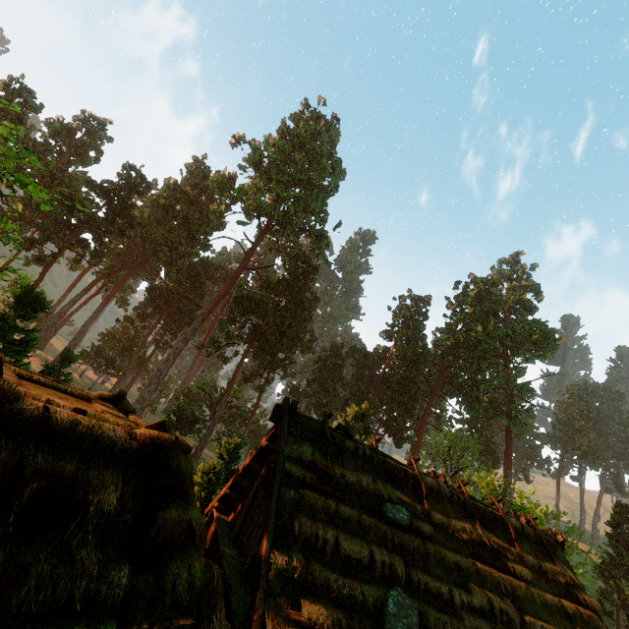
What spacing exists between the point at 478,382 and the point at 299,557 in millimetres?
46225

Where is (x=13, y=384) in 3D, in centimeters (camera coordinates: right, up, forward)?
(-340, -79, 355)

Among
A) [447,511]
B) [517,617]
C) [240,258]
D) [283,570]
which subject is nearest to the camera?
[283,570]

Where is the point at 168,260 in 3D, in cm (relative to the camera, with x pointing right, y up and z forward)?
(-2104, 772, 4534)

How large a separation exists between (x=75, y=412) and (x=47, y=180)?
48.8 m

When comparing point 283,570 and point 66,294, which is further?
point 66,294

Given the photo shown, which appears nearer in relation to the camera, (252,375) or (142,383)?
(252,375)

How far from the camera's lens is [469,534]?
980 cm

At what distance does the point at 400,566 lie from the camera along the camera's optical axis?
752cm

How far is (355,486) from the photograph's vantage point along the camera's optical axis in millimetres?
8766

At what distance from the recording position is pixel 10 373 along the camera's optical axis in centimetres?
465

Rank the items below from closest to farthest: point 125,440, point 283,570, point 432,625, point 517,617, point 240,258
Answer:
1. point 125,440
2. point 283,570
3. point 432,625
4. point 517,617
5. point 240,258

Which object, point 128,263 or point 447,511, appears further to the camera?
point 128,263

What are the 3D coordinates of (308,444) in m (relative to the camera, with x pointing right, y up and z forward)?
(-0.19, -3.78, 9.13)

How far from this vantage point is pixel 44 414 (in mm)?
3674

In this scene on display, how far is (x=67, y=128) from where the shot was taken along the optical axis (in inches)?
1674

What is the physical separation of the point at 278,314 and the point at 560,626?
36.5m

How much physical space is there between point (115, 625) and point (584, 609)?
46.0 feet

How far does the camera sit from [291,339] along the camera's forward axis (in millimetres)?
42688

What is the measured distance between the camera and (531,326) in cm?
4831

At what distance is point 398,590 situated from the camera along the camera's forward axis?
7000 mm

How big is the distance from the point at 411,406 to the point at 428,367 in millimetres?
9206

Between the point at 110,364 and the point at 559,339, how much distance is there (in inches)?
2463
